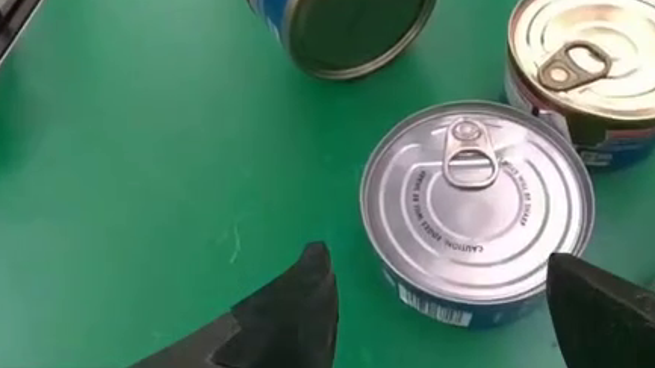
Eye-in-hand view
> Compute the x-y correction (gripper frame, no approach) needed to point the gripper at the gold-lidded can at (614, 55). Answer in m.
The in-plane displacement from the gripper axis to the gold-lidded can at (614, 55) amounts to 0.078 m right and 0.035 m up.
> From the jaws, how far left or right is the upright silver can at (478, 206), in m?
The off-center distance of the upright silver can at (478, 206) from the gripper centerline is 0.019 m right.
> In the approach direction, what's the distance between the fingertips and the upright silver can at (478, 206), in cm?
In the gripper's forward direction, the gap from the tips to the upright silver can at (478, 206) measures 7.4 cm.
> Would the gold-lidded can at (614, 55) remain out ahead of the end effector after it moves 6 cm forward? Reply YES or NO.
YES
